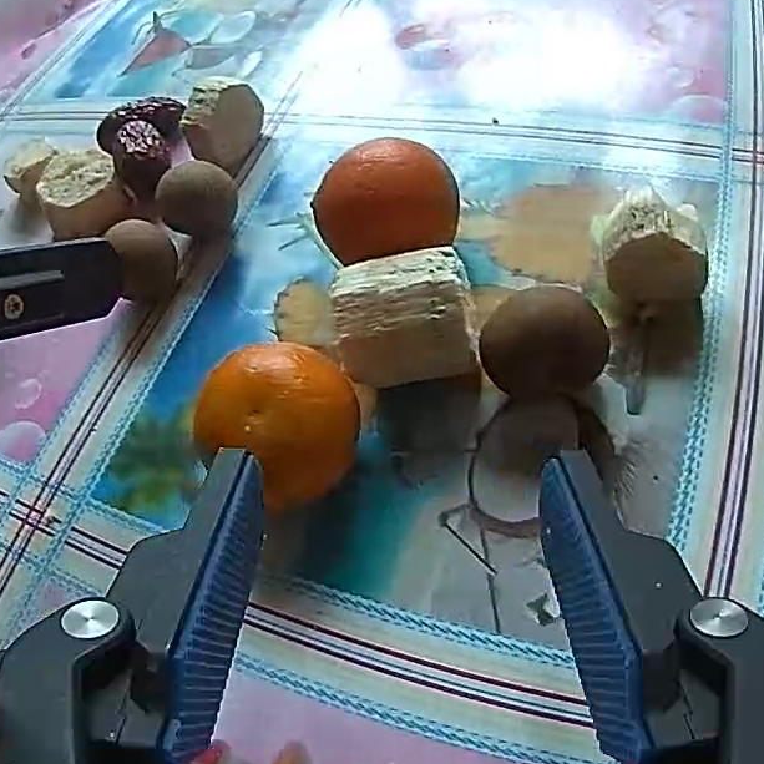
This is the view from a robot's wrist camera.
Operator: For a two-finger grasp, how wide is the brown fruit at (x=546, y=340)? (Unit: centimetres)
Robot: 2.6 centimetres
